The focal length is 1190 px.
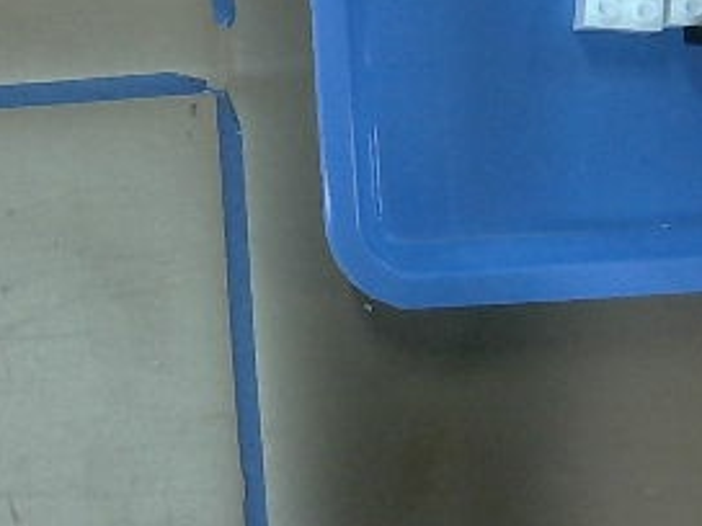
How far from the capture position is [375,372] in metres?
0.525

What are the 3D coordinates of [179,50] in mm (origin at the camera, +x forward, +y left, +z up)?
(503, 74, 91)

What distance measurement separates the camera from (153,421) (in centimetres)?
52.4

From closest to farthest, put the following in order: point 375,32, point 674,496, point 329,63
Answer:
point 329,63, point 375,32, point 674,496

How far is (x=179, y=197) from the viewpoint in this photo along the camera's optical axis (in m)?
0.511

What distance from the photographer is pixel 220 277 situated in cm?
51.6

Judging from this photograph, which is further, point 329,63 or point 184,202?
point 184,202

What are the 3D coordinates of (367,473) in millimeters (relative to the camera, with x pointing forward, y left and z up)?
(530, -7, -91)

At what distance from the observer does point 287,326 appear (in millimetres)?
520

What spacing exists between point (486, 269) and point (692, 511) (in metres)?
0.148

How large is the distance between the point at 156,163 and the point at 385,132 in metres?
0.100

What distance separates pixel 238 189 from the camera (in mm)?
512

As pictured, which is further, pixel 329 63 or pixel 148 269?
pixel 148 269

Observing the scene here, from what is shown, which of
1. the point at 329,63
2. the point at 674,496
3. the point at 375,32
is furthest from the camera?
the point at 674,496

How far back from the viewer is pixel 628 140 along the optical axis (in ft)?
1.688

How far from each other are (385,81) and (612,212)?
113 mm

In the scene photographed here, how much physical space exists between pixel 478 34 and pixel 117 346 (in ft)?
0.675

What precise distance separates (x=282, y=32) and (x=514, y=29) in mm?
99

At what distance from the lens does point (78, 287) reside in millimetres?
515

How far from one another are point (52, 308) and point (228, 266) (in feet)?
0.256

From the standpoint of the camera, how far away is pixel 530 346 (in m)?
0.526

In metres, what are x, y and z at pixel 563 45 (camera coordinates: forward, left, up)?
(0.508, -0.091, 0.093)

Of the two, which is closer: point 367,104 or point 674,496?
point 367,104
